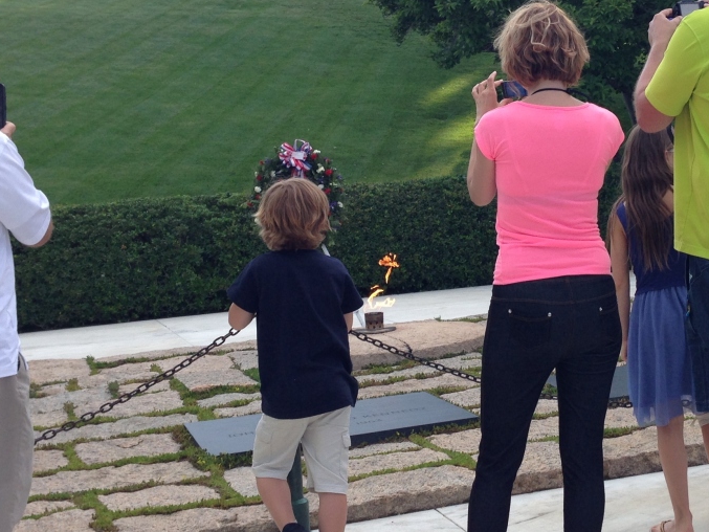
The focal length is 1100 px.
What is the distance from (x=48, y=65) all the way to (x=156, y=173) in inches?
299

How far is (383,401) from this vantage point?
675 centimetres

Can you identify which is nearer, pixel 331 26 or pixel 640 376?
pixel 640 376

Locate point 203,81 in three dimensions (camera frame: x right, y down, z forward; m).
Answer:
(-3.15, -3.90, 23.26)

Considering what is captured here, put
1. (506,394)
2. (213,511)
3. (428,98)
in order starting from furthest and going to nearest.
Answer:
(428,98) > (213,511) > (506,394)

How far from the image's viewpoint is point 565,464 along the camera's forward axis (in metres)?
3.41

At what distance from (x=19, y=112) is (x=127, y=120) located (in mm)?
1975

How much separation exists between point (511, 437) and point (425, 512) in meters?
1.65

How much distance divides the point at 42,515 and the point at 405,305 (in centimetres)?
693

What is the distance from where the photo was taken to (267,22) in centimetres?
2938

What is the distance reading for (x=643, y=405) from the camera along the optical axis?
4.32m

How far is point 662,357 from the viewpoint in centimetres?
426

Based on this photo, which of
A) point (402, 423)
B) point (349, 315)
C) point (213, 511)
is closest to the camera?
point (349, 315)

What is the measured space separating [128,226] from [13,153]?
8503 mm

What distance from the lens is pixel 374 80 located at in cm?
2415

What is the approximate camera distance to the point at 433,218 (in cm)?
1258

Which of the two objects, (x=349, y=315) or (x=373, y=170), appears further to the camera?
(x=373, y=170)

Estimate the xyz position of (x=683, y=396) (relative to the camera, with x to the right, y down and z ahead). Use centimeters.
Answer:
(129, 51, 424)

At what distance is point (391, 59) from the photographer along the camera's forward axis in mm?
26079

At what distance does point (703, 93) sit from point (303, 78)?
21.1 m

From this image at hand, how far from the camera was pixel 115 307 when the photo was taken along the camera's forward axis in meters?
11.7

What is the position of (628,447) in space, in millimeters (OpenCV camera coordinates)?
(1358, 900, 5367)
